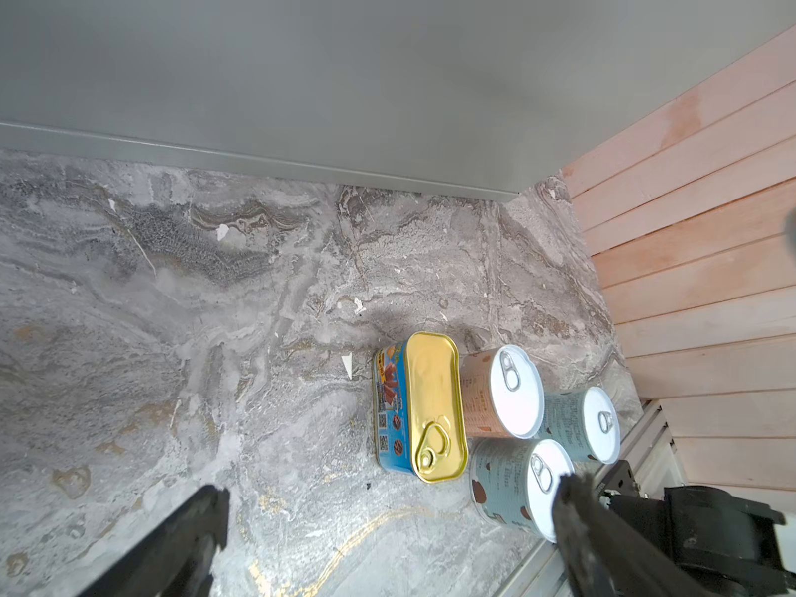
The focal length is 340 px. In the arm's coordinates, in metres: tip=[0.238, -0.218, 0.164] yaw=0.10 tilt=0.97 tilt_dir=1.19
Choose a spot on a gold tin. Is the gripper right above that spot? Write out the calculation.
Gold tin: at (434, 408)
Where the gripper would land: (247, 470)
Offset right in the picture ≈ 0.117 m
Offset up in the picture ≈ 0.035 m
Picture right, in the arm's axes = (cos(yaw), sin(yaw)) = (cos(0.10), sin(0.10)) = (0.995, 0.100)
Picture up, in the arm's axes = (-sin(yaw), cos(yaw)) = (-0.100, 0.995)
Move = offset right × picture right + offset up × picture up = 0.117 × (0.995, 0.100) + 0.035 × (-0.100, 0.995) = (0.113, 0.047) m
New position = tip + move = (0.238, -0.218) + (0.113, 0.047) = (0.351, -0.171) m
Length of the move = √(0.113² + 0.047²) = 0.122 m
Lined up (within 0.02 m)? 0.122 ≥ 0.02, so no
